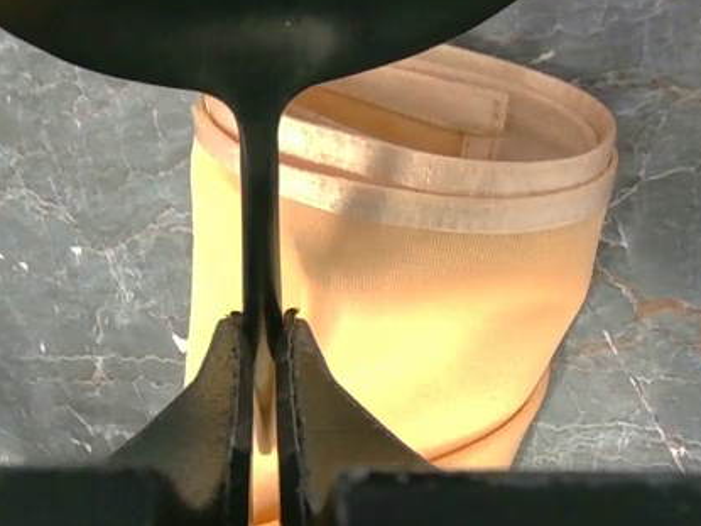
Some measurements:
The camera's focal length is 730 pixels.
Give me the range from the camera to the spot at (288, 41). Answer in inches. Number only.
4.7
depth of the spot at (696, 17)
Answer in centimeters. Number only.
14.7
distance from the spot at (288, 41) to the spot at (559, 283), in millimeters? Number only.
82
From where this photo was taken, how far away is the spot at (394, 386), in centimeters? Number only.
17.5
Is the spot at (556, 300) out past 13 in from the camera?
no
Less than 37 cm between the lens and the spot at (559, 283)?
yes
